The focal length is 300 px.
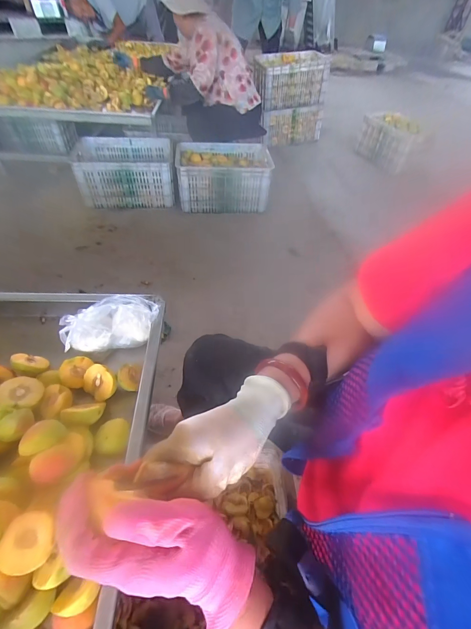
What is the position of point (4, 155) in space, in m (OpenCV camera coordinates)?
(-1.304, -0.899, 1.688)

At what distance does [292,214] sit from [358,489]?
1.818 m

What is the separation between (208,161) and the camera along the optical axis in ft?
5.569

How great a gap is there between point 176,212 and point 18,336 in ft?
4.063

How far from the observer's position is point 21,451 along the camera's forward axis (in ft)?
1.368

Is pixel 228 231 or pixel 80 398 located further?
pixel 228 231

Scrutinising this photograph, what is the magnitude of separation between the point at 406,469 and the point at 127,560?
199 millimetres

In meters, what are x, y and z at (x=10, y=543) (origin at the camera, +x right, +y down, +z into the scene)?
(-0.265, 0.270, 0.352)

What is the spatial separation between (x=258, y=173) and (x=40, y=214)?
3.710 feet

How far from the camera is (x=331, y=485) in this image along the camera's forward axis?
33.7 cm

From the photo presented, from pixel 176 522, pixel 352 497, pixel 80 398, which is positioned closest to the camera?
pixel 176 522

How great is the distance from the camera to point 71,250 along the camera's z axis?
141.7 centimetres

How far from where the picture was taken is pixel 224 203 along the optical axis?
1.702m

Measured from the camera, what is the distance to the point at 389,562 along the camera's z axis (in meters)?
0.200

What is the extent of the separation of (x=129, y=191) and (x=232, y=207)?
1.872 feet

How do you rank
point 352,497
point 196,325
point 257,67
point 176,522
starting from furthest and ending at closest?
point 257,67
point 196,325
point 352,497
point 176,522

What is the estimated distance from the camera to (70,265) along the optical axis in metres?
1.375

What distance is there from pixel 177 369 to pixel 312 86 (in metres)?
2.353

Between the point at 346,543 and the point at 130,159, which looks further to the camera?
the point at 130,159

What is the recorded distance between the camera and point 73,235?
146.6 cm

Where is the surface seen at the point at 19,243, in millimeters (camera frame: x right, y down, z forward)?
(-997, -329, 1377)

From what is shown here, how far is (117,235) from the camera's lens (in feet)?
5.143

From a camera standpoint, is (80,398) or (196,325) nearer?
(80,398)
